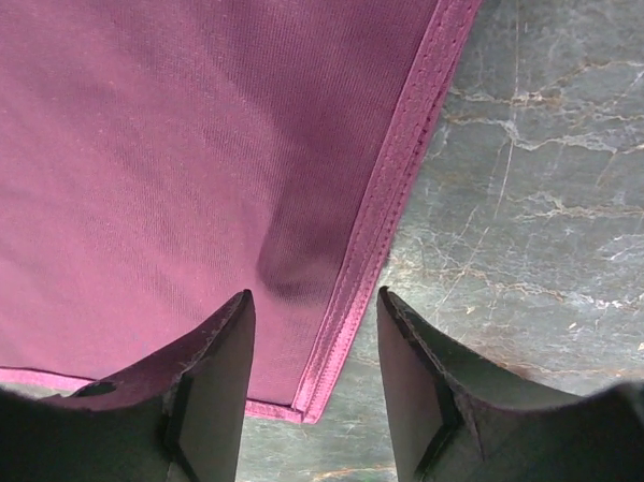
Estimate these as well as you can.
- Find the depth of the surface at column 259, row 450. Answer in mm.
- Its depth is about 273 millimetres.
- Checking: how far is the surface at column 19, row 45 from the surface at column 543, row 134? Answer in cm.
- Roughly 12.6 centimetres.
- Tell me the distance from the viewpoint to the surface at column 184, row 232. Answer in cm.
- It's 14.6 centimetres away.
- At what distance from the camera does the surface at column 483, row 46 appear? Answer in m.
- About 0.101 metres from the camera.
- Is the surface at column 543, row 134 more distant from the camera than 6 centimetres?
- yes
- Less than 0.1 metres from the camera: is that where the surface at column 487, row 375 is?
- yes
